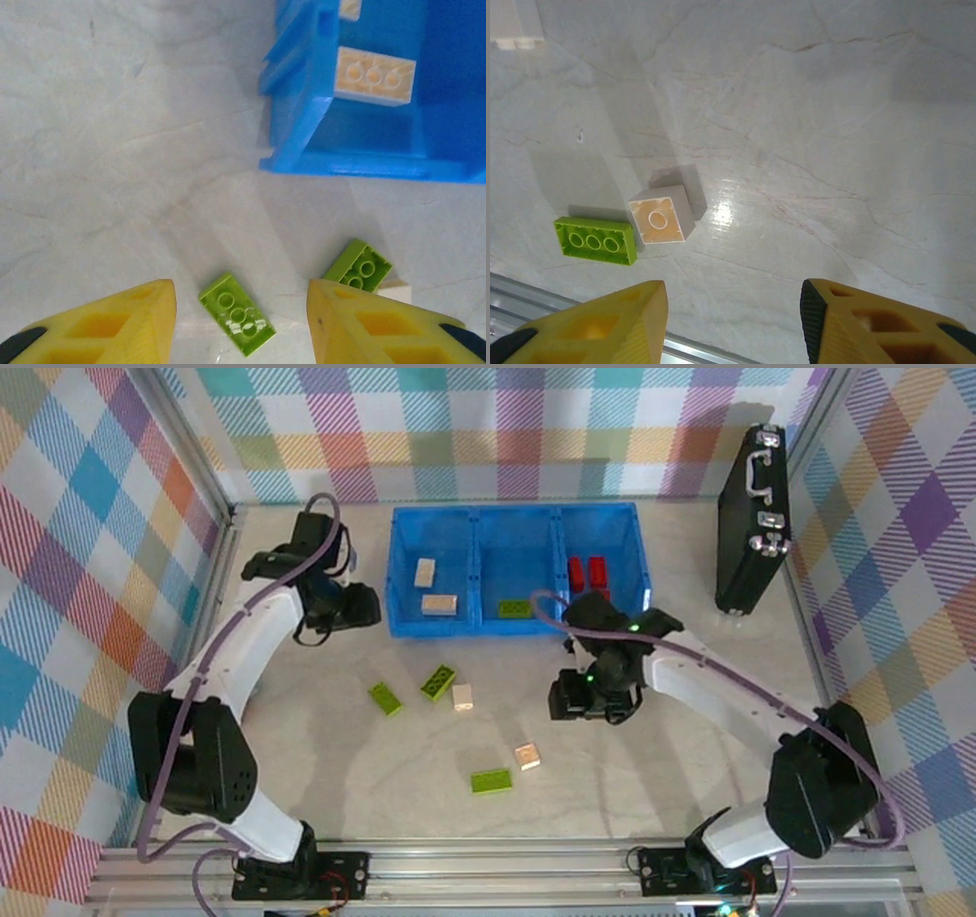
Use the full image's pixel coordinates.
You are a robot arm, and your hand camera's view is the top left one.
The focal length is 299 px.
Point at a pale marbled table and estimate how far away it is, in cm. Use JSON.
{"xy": [114, 152], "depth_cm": 21.9}
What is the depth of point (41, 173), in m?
0.212
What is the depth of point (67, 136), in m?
0.213
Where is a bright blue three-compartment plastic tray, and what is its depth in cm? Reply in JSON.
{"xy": [300, 128], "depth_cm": 14.8}
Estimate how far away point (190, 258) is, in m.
0.234
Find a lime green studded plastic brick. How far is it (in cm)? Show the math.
Position in the image: (237, 313)
Edges: (221, 327), (252, 301)
Apparent size = √((252 − 221)² + (327 − 301)²) = 40 px
Physical size ≈ 3.1 cm
Depth = focal length × physical size / apparent size = 299 × 3.1 / 40 = 23.2 cm
